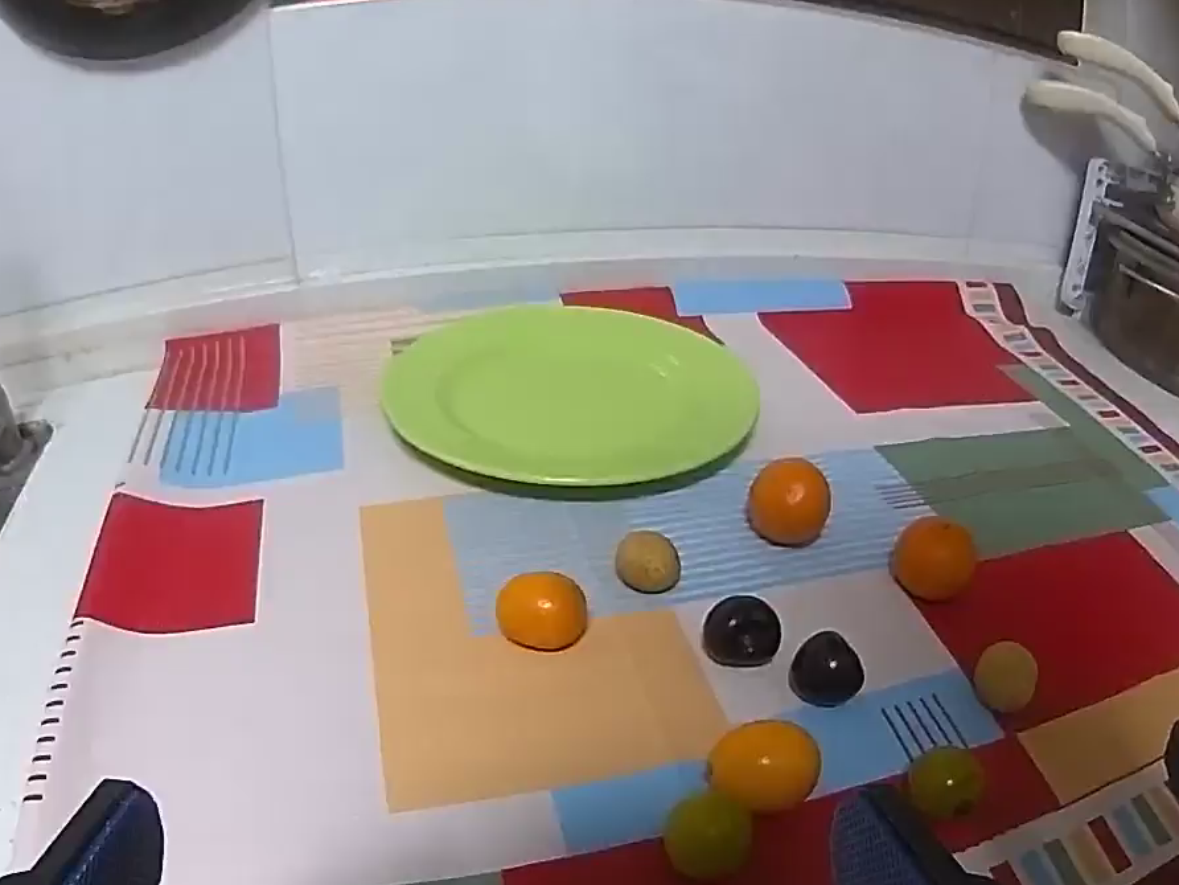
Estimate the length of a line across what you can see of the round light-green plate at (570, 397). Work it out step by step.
Physical span ≈ 21.9 cm
Edges: (381, 380), (758, 416)
Apparent span = √((758 - 381)² + (416 - 380)²) = 379 px
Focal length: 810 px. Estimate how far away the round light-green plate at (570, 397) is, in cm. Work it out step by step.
Depth = focal length × physical span / apparent span = 810 × 21.9 / 379 = 46.8 cm
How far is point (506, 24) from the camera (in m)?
0.46
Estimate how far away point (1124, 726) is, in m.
0.27
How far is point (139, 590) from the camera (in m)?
0.35
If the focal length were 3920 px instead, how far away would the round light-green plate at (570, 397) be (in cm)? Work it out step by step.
Depth = focal length × physical span / apparent span = 3920 × 21.9 / 379 = 226.5 cm
